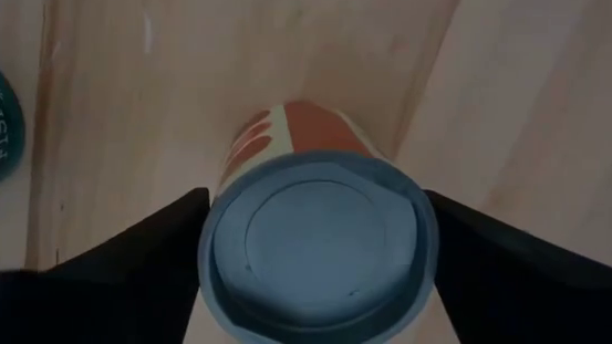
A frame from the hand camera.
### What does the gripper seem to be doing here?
It seems to be grasping or releasing a round container with a greyish top.

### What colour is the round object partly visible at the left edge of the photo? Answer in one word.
Green

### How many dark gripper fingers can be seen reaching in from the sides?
Two

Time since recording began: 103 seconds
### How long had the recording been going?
103 seconds

